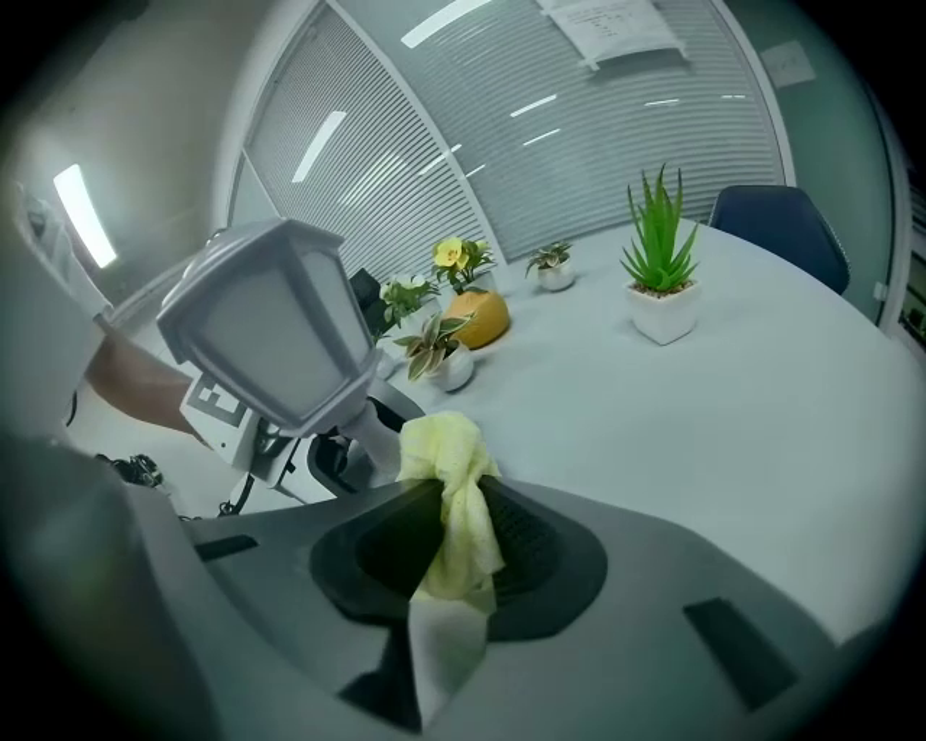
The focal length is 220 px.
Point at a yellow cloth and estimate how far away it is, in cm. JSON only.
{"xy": [442, 446], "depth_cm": 10.4}
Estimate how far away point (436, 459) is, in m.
0.102
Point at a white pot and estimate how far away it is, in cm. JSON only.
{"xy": [455, 371], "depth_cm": 23.1}
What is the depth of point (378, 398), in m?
0.169
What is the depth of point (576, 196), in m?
0.533
